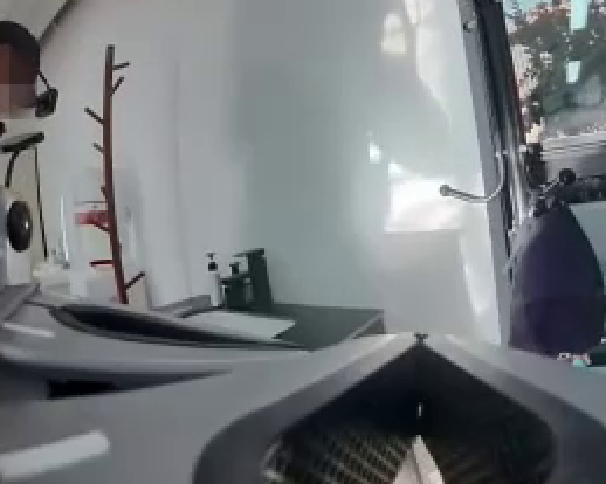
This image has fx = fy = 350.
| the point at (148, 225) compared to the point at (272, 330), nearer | The point at (272, 330). |
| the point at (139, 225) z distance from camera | 1672 mm. |
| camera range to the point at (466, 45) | 655 mm. |
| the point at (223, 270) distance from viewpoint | 1178 mm. |
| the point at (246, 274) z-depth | 1106 mm. |
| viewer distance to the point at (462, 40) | 652 mm. |
